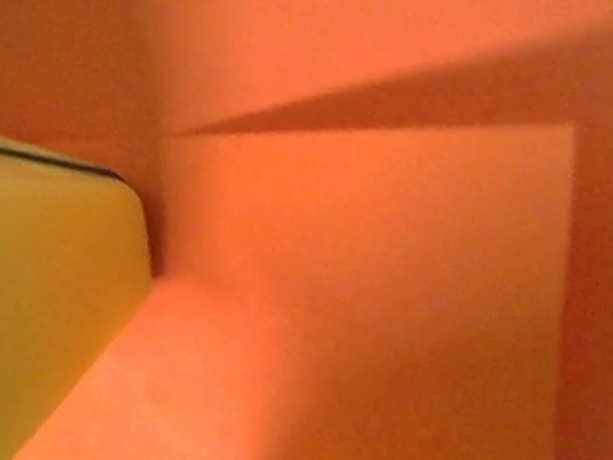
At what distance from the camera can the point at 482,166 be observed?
0.085 metres

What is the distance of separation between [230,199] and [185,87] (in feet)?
0.049

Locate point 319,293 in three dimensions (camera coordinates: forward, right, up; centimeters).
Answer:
(9.3, 0.1, -0.8)

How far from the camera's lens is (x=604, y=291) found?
82mm

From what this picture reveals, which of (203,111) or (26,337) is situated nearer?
(26,337)

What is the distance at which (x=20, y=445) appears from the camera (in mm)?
76

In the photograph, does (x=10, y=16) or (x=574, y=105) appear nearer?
(x=574, y=105)

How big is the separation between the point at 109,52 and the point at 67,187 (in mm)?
25

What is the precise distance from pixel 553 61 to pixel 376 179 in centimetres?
2.1

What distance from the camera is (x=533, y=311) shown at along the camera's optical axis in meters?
0.085

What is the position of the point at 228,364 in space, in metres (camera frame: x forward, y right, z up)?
(0.099, -0.010, -0.017)

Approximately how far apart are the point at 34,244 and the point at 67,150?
1.20 inches

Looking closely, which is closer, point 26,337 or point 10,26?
point 26,337

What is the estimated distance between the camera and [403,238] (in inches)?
3.49

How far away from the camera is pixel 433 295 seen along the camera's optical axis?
8.8cm

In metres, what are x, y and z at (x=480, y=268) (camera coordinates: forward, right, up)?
(0.086, 0.018, -0.004)

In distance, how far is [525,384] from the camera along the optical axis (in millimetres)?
85

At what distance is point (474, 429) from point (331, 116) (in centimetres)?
3.8

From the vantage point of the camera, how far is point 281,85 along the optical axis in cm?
9.2

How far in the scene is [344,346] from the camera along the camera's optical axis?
9.3 cm

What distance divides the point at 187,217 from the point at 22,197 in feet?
0.089
